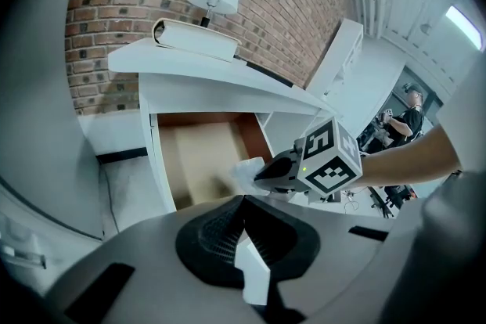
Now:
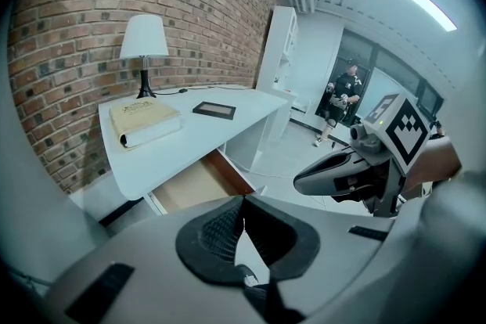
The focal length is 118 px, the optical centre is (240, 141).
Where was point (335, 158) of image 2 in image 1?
moved
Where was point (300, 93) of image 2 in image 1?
[347, 115]
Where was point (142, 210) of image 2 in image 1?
[145, 163]
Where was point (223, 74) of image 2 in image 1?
[278, 64]
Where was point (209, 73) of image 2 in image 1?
[265, 56]
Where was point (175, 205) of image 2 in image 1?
[180, 162]
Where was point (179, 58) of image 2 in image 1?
[242, 27]
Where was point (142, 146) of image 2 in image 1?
[179, 51]
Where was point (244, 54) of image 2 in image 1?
[304, 53]
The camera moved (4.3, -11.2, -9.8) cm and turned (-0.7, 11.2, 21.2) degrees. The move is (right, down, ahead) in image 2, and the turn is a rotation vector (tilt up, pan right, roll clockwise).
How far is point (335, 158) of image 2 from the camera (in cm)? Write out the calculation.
Match in image 1: it moved, so can't triangulate
Depth by eye ≈ 15.9 cm
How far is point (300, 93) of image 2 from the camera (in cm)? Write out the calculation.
Match in image 1: (347, 115)
Lens distortion: too large to triangulate
Depth by eye ≈ 232.0 cm
